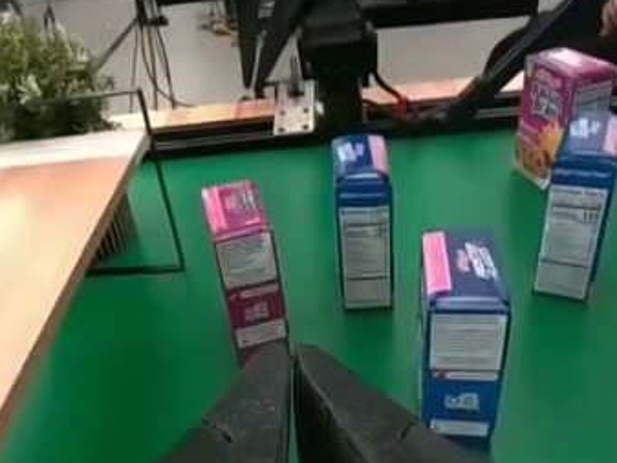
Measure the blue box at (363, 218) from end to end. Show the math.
Physical size ≈ 13.6 cm
Edge pixels: (359, 134), (369, 306)
Size in pixels = √((369 - 359)² + (306 - 134)²) = 172 px
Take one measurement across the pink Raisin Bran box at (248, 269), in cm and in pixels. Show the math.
Physical size ≈ 4.0 cm
Edge pixels: (221, 276), (278, 263)
Size in pixels = √((278 - 221)² + (276 - 263)²) = 58 px
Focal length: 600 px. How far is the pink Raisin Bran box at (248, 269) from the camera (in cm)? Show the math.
Depth = focal length · physical size / size in pixels = 600 · 4.0 / 58 = 41.4 cm
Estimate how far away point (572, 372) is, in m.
0.405
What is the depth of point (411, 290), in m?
0.497
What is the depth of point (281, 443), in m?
0.069
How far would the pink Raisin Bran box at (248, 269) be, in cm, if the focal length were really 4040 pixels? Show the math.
Depth = focal length · physical size / size in pixels = 4040 · 4.0 / 58 = 278.6 cm
